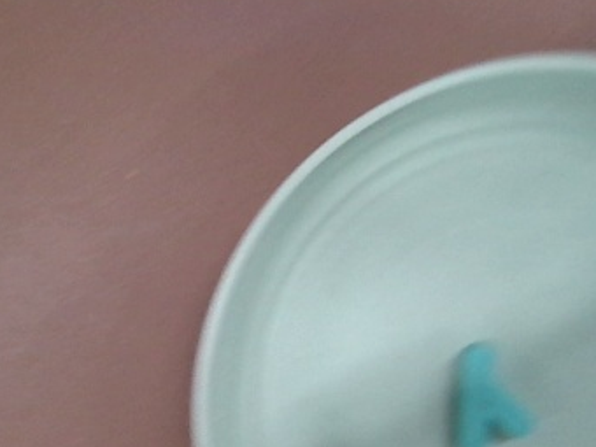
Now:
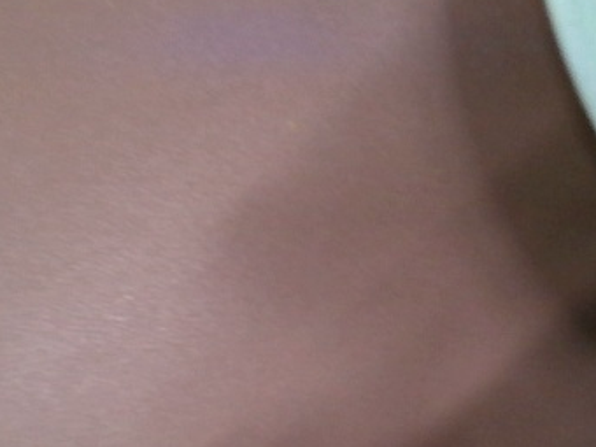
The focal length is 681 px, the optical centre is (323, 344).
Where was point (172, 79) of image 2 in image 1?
[5, 396]
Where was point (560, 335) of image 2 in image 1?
out of view
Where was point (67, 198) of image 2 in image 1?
out of view
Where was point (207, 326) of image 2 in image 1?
out of view
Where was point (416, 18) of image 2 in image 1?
[158, 398]
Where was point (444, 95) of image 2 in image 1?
[168, 444]
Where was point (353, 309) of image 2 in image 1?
out of view
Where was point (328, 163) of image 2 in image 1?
out of view
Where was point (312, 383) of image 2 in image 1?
out of view
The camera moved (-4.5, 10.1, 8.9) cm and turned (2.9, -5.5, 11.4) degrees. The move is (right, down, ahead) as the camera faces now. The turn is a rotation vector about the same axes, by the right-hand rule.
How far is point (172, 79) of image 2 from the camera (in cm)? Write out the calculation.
Same point in image 1: (5, 396)
Lens distortion: small
Corrected for the turn = (5, 396) rotated by (-2.9, 5.5, -11.4) degrees = (98, 482)
Disparity in y = 482 - 79 = 403 px
Pixels from centre = 482 - 344 = 138 px
Depth = (focal length * move down - pixels from centre * move ahead) / disparity = (681 * 10.1 - 138 * 8.9) / 403 = (6878.1 - 1228.2) / 403 = 5649.9 / 403 = 14.0 cm
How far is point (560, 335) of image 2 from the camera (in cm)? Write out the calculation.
Same point in image 1: out of view, so can't triangulate
Depth by eye ~ 14.1 cm
